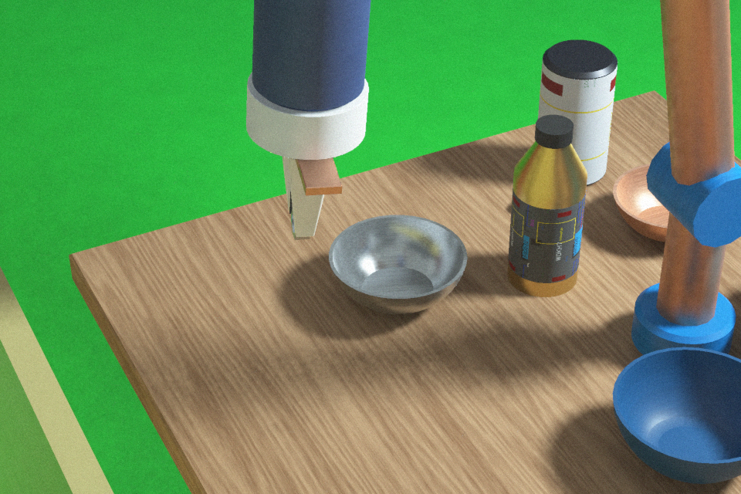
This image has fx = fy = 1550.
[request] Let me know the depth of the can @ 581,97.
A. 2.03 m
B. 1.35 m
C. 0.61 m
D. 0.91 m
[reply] B
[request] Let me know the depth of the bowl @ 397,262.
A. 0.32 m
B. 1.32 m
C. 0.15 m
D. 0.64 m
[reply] B
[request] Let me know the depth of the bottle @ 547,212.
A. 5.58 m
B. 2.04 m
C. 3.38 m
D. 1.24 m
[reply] D
